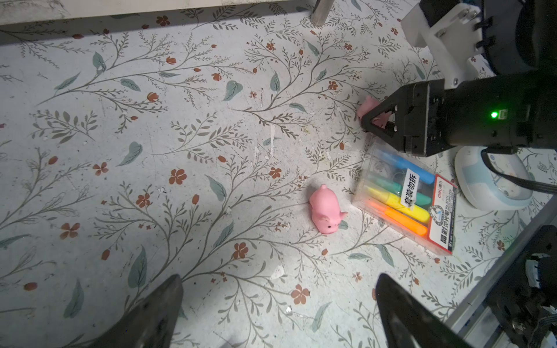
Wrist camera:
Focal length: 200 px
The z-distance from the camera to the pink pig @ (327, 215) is 0.20 meters.
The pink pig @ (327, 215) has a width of 0.03 meters.
